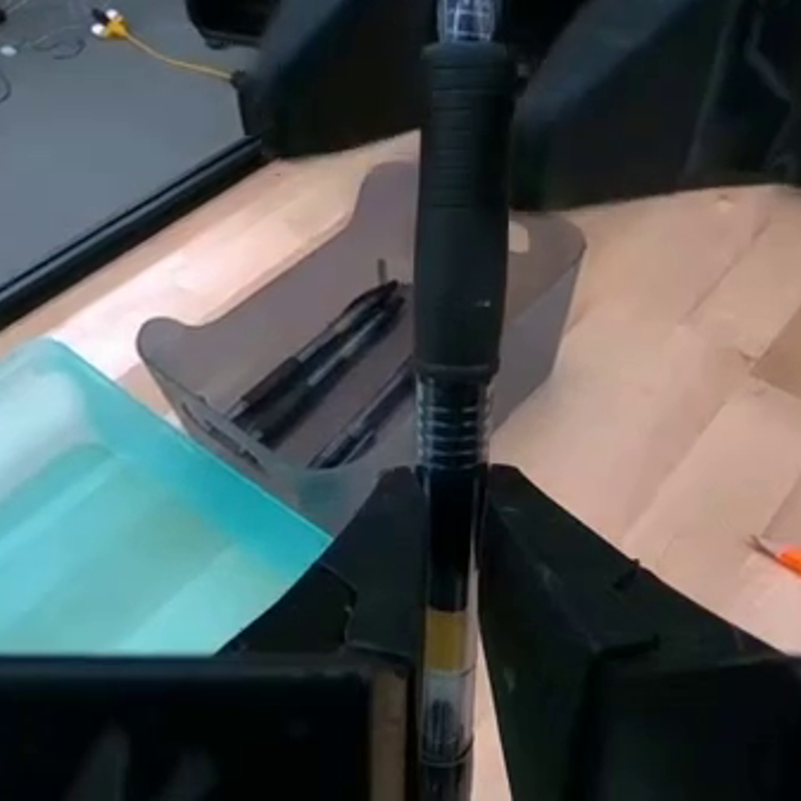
(1) distance camera the black rubber grip at (469, 67)
I need it in centimetres. Use a full sentence.
Solution: In this image, the depth of the black rubber grip at (469, 67) is roughly 8.1 centimetres.
(2) distance camera the black pen at (364, 305)
I need it in centimetres. Use a full sentence.
Solution: In this image, the depth of the black pen at (364, 305) is roughly 47.2 centimetres.
(3) distance camera the teal bin
I need it in centimetres. Use a full sentence.
Solution: In this image, the depth of the teal bin is roughly 38.5 centimetres.
(4) distance camera the orange pencil
I need it in centimetres. Use a full sentence.
Solution: In this image, the depth of the orange pencil is roughly 34.0 centimetres.
(5) Give an estimate of the overall length of the black rubber grip at (469, 67). I need it in centimetres. Use a full sentence.
Solution: Measured along its longest side, the black rubber grip at (469, 67) is about 3.7 centimetres.
